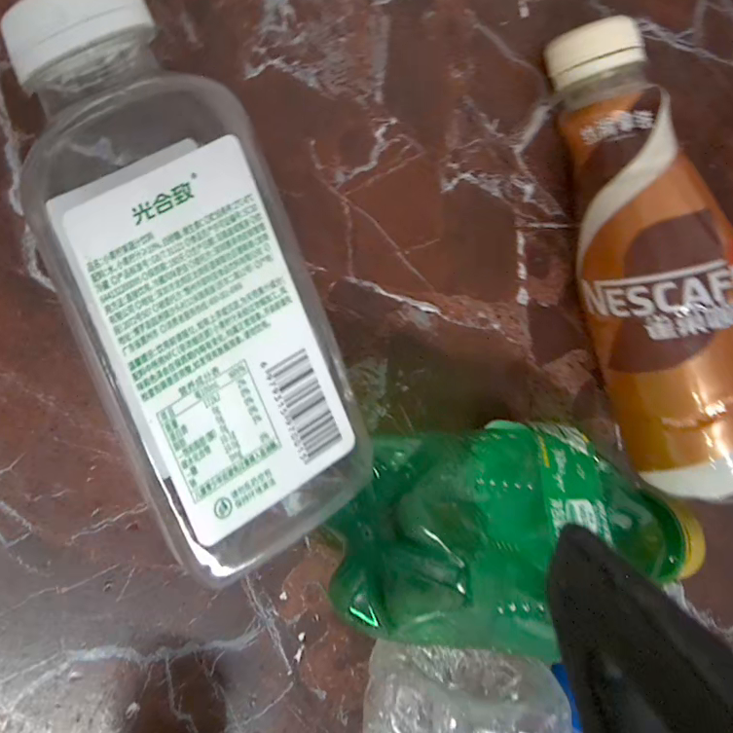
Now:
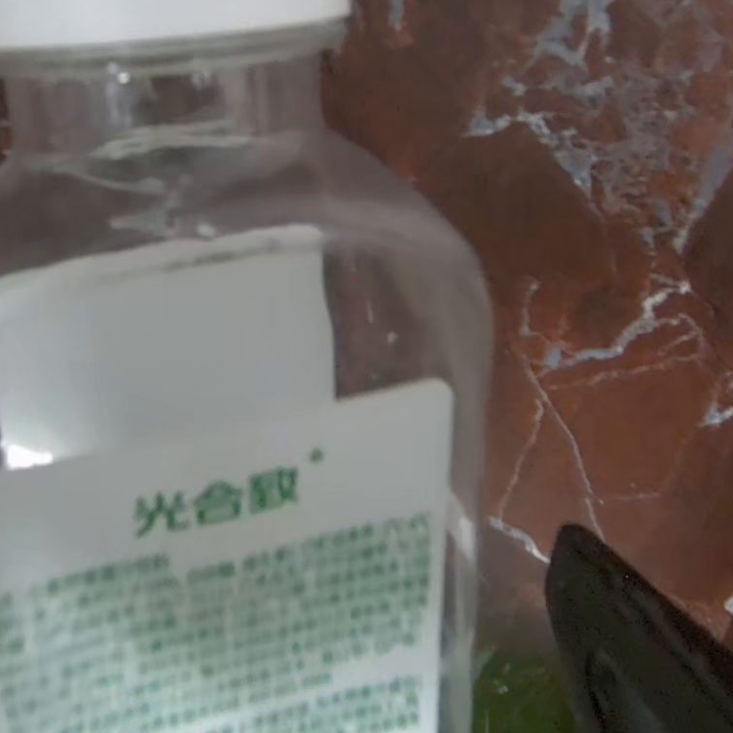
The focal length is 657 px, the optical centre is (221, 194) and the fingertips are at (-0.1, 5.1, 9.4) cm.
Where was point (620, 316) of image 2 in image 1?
[366, 145]
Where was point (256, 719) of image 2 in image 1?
[217, 313]
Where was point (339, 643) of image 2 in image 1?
[239, 267]
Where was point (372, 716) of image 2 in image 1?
[268, 302]
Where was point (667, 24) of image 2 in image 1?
[320, 0]
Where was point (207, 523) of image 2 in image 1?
[161, 213]
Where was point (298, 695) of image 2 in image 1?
[231, 297]
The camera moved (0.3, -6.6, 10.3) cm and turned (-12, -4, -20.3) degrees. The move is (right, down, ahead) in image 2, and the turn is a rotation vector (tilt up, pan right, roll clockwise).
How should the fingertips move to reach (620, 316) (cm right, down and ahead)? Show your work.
Match in image 1: (366, 145)
Lens distortion: small
With the camera's turn undone = (366, 145) rotated by (12, 4, 20.3) degrees = (453, 69)
Disparity in y = 69 - 316 = -247 px
Pixels from centre = 69 - 194 = -125 px
Depth = (focal length × move down - pixels from centre × move ahead) / disparity = (657 × (-6.6) - (-125) × 10.3) / (-247) = (-4336.2 - (-1287.5)) / (-247) = -3048.7 / (-247) = 12.3 cm
Right of the camera ≈ 7.5 cm
Down from the camera ≈ 2.1 cm
From the fingertips = (right, down, depth) - fingertips = (7.5, 2.1, 12.3) - (-0.1, 5.1, 9.4) = (7.6, -3.0, 2.9) cm
Between the fingers? no
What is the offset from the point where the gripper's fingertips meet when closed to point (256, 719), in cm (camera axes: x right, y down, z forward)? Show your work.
Match in image 1: (217, 313)
Lens distortion: small
With the camera's turn undone = (217, 313) rotated by (12, 4, 20.3) degrees = (245, 176)
Disparity in y = 176 - 719 = -543 px
Pixels from centre = 176 - 194 = -18 px
Depth = (focal length × move down - pixels from centre × move ahead) / disparity = (657 × (-6.6) - (-18) × 10.3) / (-543) = (-4336.2 - (-185.4)) / (-543) = -4150.8 / (-543) = 7.6 cm
Right of the camera ≈ 0.4 cm
Down from the camera ≈ 5.7 cm
From the fingertips = (right, down, depth) - fingertips = (0.4, 5.7, 7.6) - (-0.1, 5.1, 9.4) = (0.5, 0.6, -1.8) cm
Between the fingers? yes
